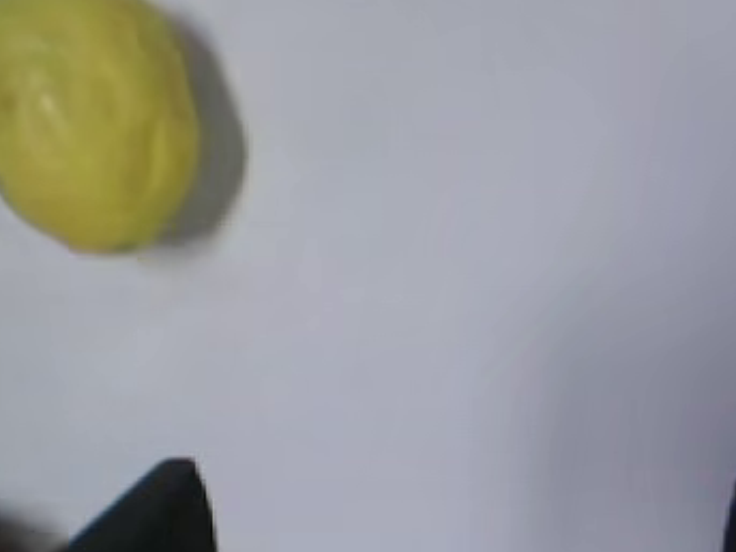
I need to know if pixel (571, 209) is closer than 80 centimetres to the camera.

Yes

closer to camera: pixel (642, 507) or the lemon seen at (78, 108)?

The lemon seen at (78, 108)

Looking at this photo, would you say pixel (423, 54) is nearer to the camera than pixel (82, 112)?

No

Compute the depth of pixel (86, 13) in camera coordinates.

30.2 centimetres

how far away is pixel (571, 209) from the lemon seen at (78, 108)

15.4 centimetres

